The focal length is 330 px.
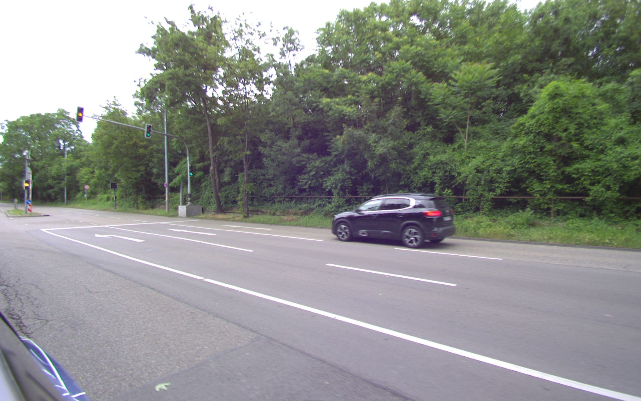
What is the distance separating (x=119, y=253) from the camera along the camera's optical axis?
9628 mm

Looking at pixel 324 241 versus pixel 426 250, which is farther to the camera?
pixel 324 241

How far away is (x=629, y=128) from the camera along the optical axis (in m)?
10.4

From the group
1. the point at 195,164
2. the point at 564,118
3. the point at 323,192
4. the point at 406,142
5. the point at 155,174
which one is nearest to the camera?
the point at 564,118

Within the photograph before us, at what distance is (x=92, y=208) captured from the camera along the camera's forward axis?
4701cm

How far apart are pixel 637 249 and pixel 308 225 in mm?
12628

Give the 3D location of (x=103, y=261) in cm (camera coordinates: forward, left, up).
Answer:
(861, 548, -155)

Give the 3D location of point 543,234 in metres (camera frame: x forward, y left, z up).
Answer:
(11.04, -7.53, -1.12)

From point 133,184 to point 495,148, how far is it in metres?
34.6

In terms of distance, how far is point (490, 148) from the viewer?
1405cm

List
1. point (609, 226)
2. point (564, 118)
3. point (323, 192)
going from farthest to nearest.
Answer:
1. point (323, 192)
2. point (564, 118)
3. point (609, 226)

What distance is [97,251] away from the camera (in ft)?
32.7

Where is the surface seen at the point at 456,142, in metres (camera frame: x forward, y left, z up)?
(16.27, -6.88, 2.69)

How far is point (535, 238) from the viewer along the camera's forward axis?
10786 mm

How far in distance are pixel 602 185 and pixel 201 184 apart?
1199 inches

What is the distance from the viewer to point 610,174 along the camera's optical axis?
1079 centimetres

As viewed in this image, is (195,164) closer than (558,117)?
No

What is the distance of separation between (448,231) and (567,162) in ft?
20.4

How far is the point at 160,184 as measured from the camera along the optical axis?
113 ft

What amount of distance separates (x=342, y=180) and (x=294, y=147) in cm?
458

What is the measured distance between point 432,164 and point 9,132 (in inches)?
3224

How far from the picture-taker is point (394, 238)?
35.3 feet

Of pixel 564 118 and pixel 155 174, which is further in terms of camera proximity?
pixel 155 174
